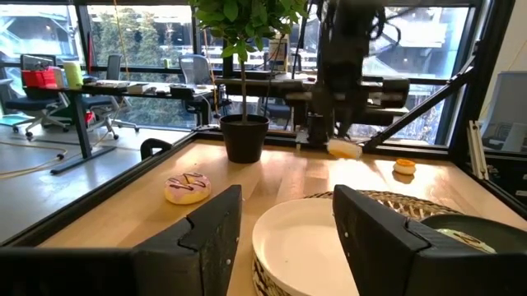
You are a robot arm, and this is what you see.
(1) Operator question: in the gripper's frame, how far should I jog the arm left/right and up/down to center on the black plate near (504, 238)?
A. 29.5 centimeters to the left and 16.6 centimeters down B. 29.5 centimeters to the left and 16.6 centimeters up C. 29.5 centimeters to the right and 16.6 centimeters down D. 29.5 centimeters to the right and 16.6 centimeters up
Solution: C.
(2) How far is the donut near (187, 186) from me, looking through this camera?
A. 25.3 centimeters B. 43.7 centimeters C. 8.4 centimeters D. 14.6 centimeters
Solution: B.
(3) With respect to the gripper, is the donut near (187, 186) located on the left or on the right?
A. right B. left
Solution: B.
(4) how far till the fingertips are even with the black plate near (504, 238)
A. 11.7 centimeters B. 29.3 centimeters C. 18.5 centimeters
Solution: C.
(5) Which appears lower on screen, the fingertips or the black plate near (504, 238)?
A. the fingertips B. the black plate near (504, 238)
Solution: B.
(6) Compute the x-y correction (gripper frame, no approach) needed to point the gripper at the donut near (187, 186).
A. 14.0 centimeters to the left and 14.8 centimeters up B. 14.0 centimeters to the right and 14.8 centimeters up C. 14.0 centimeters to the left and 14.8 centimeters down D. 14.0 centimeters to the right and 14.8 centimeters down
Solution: C.
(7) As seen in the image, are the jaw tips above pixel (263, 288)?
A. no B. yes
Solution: B.
